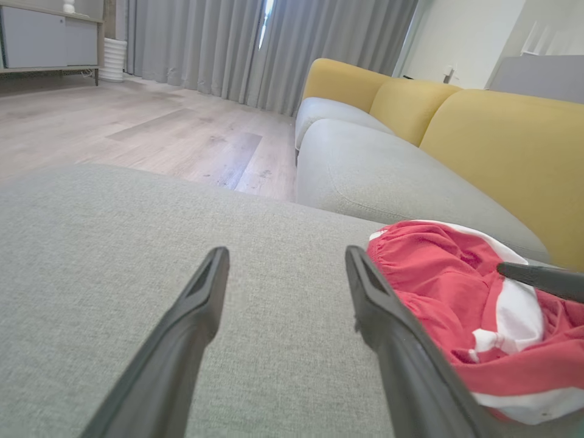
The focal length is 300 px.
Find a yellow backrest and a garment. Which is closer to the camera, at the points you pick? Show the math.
Yellow backrest: pixel (569, 162), depth ≈ 72.9 cm
Garment: pixel (526, 350), depth ≈ 16.2 cm
Comparison: 16.2 < 72.9
Answer: garment
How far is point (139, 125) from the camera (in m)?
1.787
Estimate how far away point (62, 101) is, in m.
1.826
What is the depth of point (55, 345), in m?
0.167
